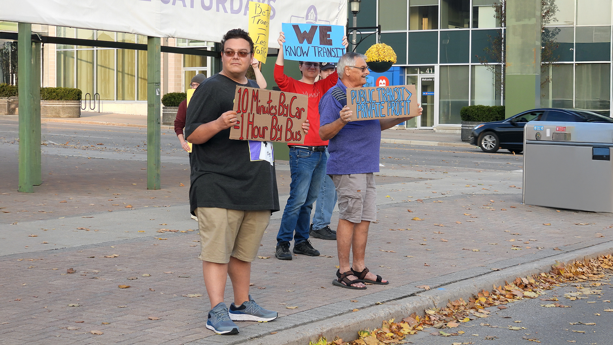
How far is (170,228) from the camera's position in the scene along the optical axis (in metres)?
8.72

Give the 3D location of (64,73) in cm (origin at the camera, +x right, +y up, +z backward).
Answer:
(-1430, 583, -4288)

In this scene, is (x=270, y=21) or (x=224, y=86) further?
(x=270, y=21)

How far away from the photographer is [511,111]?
2648cm

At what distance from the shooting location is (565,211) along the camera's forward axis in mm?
10875

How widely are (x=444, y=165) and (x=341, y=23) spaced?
216 inches

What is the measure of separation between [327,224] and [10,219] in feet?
13.3

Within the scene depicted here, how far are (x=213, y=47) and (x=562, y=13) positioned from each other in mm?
22815

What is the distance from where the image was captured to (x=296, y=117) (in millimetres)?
5262

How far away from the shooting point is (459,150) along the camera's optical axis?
25703mm

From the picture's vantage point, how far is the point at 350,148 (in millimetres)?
6055

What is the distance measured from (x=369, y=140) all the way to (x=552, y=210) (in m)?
5.86

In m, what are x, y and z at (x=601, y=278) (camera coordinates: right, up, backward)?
(2.90, -1.04, -7.14)

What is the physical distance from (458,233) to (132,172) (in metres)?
8.61

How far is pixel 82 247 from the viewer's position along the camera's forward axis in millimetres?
7492

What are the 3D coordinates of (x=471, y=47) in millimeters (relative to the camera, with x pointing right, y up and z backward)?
(8236, 6215, -36094)

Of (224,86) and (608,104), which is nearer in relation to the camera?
(224,86)

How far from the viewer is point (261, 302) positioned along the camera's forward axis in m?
5.52

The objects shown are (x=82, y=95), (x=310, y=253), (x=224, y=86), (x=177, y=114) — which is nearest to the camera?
(x=224, y=86)

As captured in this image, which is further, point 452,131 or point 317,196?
point 452,131

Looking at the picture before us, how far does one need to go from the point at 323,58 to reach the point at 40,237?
3.72 meters

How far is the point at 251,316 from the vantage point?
4.93 meters

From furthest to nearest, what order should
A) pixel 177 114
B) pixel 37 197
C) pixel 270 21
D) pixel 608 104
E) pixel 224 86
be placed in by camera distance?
1. pixel 608 104
2. pixel 270 21
3. pixel 37 197
4. pixel 177 114
5. pixel 224 86
